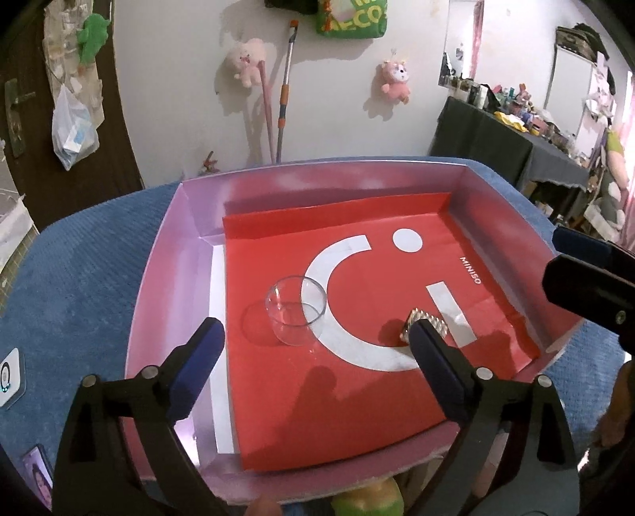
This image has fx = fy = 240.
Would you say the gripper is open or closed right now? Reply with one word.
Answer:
Open
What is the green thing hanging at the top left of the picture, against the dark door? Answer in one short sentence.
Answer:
It is a green toy-like figure hanging above a plastic bag.
Tell me how far it is between the red sheet at pixel 357,389 and the spot at pixel 186,258. Use a full sentence.
Answer:
A string stretched from the red sheet at pixel 357,389 to the spot at pixel 186,258 would measure 0.178m.
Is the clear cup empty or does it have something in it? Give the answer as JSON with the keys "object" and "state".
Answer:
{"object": "clear cup", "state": "empty"}
Of the spot at pixel 301,225 and the red sheet at pixel 357,389, which sits deeper in the scene? Use a full sentence.
Answer:
Between the spot at pixel 301,225 and the red sheet at pixel 357,389, the one lying at greater depth is the spot at pixel 301,225.
